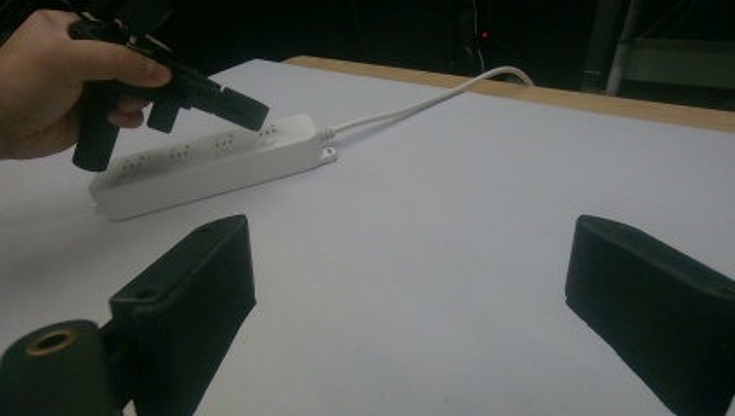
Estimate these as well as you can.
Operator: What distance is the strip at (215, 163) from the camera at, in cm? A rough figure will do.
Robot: 33 cm
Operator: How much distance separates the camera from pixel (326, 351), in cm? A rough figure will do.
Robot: 20 cm
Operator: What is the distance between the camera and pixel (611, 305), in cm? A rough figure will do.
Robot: 8 cm
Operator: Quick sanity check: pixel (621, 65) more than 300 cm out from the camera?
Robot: no
